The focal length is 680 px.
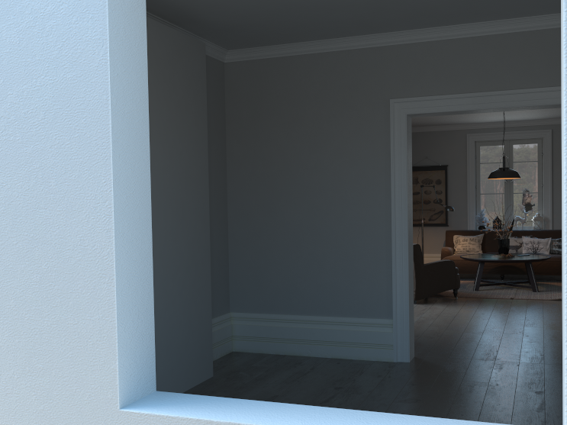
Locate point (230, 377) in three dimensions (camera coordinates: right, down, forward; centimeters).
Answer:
(-42, 129, 526)

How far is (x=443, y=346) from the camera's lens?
246 inches

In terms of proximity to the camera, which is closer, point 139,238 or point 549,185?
point 139,238

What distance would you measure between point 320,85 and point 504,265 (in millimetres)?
6346

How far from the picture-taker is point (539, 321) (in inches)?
293

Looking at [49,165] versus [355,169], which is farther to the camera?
[355,169]

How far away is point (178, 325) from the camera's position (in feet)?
15.8

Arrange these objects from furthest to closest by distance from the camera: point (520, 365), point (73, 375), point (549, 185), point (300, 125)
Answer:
point (549, 185) > point (300, 125) > point (520, 365) > point (73, 375)

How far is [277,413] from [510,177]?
29.1ft

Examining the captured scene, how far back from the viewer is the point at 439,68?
5542 mm

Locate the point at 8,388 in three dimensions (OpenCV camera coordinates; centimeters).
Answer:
(-85, 54, 207)

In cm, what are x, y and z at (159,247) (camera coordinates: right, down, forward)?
(-84, 24, 458)

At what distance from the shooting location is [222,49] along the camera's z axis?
6025 mm

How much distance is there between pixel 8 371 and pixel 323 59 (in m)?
4.40

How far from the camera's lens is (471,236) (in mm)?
11807

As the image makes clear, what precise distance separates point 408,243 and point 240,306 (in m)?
1.66

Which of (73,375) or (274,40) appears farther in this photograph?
(274,40)

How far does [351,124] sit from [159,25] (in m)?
1.92

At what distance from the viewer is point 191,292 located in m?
5.00

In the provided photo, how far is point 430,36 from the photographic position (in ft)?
18.1

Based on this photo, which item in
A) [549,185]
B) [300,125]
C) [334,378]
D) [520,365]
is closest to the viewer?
[334,378]

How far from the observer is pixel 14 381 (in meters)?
2.06

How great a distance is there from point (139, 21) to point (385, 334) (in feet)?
13.7
